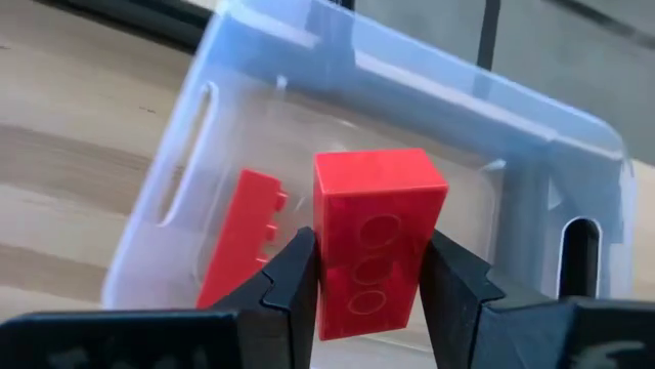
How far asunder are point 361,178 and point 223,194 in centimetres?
12.6

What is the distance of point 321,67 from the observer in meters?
0.178

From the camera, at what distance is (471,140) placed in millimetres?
222

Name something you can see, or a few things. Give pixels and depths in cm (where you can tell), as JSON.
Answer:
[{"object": "red block", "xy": [374, 241], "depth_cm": 8.4}, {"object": "clear tray", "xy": [449, 113]}]

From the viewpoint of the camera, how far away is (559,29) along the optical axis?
1412 mm

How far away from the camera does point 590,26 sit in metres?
1.463

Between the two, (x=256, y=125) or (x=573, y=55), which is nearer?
(x=256, y=125)

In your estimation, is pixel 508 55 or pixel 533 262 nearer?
pixel 533 262

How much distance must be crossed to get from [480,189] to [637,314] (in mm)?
205

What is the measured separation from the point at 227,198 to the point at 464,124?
0.151m

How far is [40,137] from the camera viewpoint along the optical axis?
0.544 ft

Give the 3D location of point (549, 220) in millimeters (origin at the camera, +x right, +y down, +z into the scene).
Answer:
(136, 22, 209)

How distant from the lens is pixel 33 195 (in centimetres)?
16.1

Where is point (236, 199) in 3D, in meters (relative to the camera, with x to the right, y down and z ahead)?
(-0.045, 0.006, 0.152)

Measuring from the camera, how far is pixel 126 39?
0.606ft

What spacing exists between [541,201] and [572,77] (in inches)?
59.97

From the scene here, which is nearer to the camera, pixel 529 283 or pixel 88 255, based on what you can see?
pixel 88 255

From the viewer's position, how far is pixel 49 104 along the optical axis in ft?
0.556
